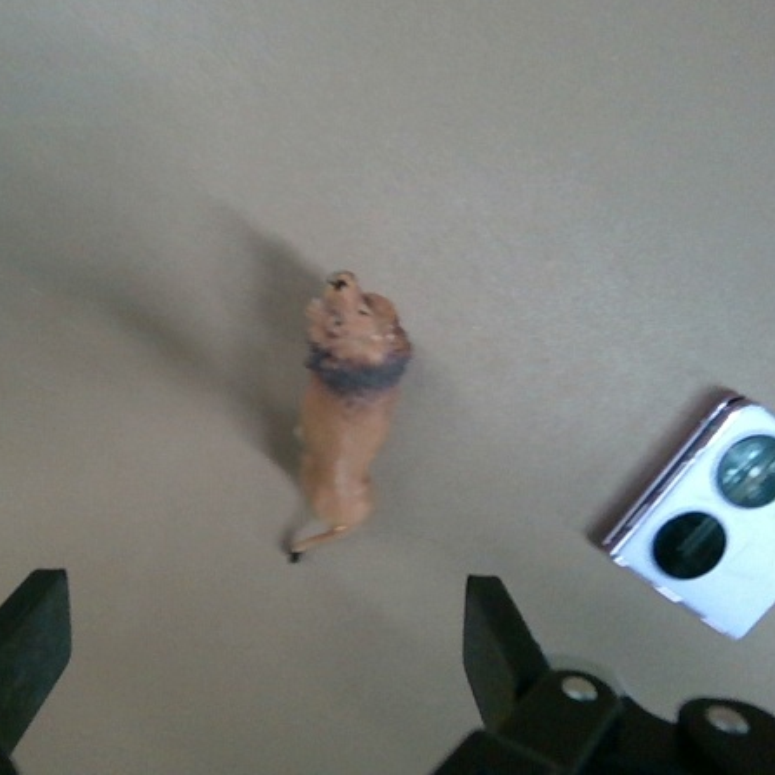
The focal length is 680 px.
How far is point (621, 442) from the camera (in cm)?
28.0
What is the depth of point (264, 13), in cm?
24.0
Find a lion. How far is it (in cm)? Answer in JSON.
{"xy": [351, 404], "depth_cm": 20.9}
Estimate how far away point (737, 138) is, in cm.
25.3
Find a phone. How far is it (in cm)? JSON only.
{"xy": [737, 515], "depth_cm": 27.6}
